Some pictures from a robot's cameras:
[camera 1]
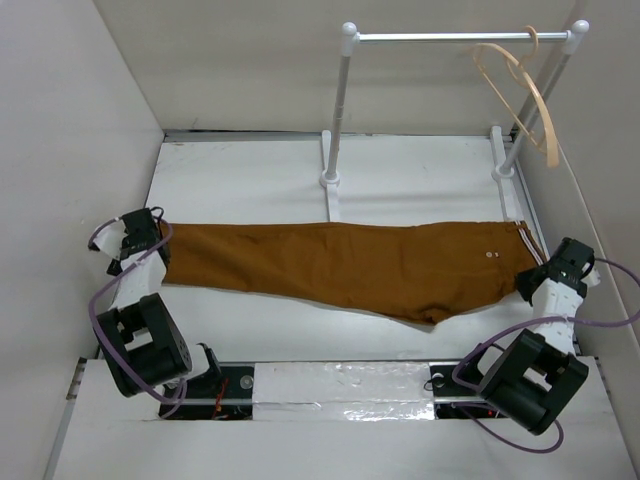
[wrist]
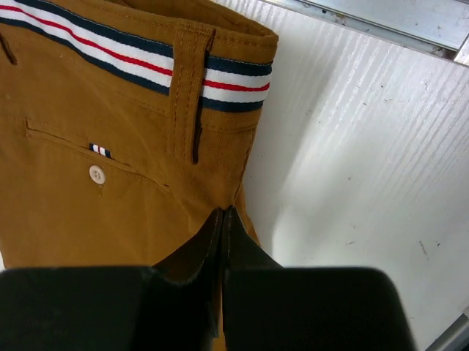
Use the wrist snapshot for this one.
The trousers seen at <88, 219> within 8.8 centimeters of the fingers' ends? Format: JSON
{"answer": false}
